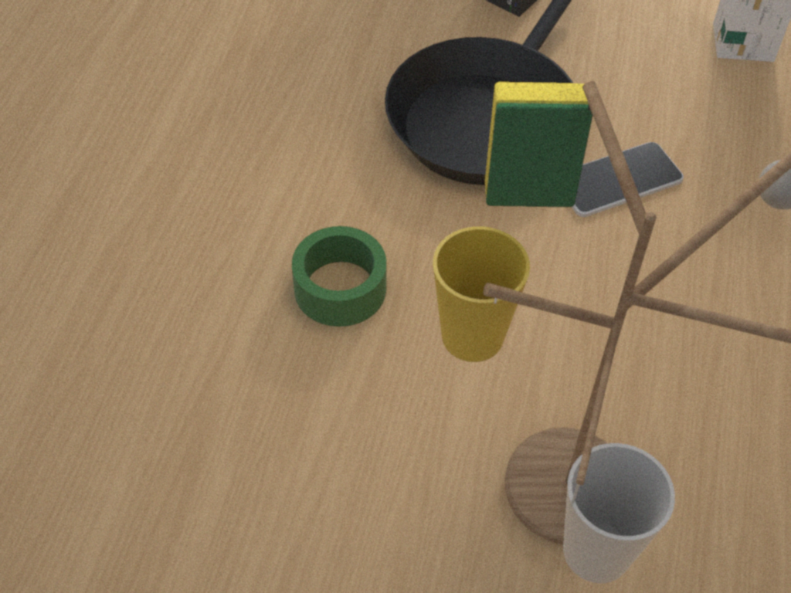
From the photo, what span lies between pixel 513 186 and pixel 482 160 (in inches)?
18.49

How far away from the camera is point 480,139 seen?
53.17 inches

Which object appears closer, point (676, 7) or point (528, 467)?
point (528, 467)

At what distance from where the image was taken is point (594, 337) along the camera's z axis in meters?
1.181

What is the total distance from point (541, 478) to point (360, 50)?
0.664 m

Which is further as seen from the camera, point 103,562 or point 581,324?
point 581,324

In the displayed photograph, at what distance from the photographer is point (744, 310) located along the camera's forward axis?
1.205 m

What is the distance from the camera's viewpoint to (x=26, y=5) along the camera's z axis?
149.7 cm

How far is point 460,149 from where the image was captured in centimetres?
134.0

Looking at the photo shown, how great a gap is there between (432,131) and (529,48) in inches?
6.70

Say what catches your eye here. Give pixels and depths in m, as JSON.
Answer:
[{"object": "phone", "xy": [605, 185], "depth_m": 1.302}, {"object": "pan", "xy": [460, 95], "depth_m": 1.397}]

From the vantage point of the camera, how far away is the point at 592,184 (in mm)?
1303

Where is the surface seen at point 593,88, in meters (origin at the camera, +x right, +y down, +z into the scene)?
(0.142, -0.150, 0.783)

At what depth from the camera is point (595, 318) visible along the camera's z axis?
0.836 m

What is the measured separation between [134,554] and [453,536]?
0.302 meters

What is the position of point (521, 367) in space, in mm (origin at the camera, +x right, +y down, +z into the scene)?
(134, 76, 1157)

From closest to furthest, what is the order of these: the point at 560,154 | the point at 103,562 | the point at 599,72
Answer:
the point at 560,154 < the point at 103,562 < the point at 599,72

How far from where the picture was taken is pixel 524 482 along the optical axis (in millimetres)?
1061
